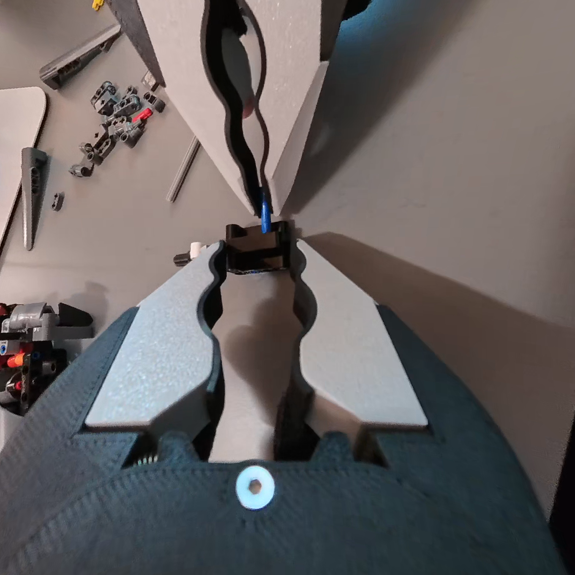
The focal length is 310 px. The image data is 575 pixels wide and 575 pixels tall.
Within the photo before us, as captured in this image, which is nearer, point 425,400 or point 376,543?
point 376,543

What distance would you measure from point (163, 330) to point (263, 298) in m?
0.079

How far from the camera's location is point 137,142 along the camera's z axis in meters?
0.206

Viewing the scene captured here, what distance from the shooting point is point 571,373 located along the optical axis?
11.5cm

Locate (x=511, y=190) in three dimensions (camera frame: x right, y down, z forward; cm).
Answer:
(8.6, -3.8, 12.8)

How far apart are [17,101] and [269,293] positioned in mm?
338

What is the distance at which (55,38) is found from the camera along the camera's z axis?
0.266 meters

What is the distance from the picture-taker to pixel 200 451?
0.155 metres

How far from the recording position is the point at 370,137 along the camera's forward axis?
14.9cm

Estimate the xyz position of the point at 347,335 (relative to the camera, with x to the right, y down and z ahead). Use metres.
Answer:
(0.015, 0.013, 0.085)

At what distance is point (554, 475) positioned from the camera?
0.114 meters

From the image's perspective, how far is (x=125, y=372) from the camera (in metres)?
0.070

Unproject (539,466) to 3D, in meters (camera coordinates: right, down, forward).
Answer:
(0.083, 0.060, 0.115)

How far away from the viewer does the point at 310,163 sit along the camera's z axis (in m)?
0.158

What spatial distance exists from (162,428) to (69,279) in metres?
0.206

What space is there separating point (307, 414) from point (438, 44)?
170 mm

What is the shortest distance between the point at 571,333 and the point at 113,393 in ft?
0.475

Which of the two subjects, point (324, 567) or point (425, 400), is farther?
point (425, 400)

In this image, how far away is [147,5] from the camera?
94mm

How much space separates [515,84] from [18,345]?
0.298 metres
